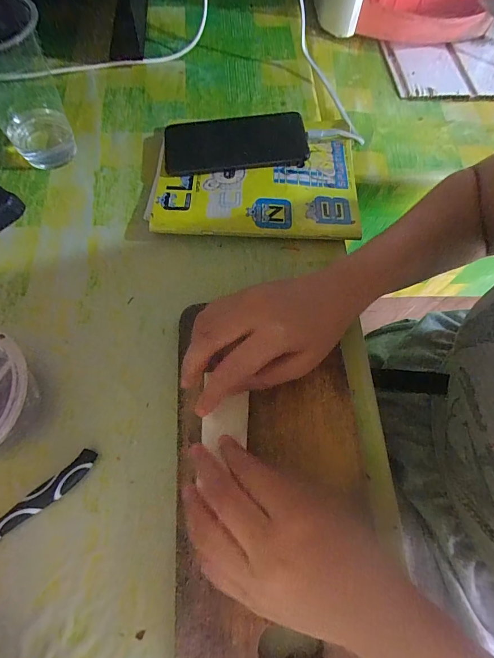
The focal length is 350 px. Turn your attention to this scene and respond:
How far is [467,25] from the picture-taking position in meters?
0.52

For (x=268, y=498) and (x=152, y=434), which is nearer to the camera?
(x=268, y=498)

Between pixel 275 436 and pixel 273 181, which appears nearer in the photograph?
pixel 275 436

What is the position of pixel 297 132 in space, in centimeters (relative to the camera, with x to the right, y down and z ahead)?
(5.7, -22.1, 39.2)

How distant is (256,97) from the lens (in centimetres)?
44.2

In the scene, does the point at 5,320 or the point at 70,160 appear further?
the point at 70,160

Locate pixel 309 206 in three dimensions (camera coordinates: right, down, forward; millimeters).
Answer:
(64, -125, 354)

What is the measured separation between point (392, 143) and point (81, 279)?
413 millimetres

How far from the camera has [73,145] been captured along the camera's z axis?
1.303 feet

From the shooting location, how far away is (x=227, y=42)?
49.5 centimetres

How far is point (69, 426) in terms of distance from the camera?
0.28 m

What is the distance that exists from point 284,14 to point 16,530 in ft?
2.35

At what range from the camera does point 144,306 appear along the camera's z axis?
322 mm

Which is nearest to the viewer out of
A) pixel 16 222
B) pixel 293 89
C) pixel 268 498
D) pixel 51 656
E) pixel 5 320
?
pixel 268 498

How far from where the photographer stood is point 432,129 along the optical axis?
1.523 feet

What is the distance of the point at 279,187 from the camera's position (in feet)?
1.19

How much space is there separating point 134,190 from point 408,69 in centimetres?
45.0

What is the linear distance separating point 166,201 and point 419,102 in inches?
15.78

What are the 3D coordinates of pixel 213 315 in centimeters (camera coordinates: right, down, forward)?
(-2.3, -0.9, 23.7)

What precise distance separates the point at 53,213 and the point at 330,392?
0.33m

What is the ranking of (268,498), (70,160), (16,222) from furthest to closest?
(70,160) > (16,222) > (268,498)

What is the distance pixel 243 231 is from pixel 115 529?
0.898 ft

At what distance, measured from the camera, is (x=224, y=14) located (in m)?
0.53
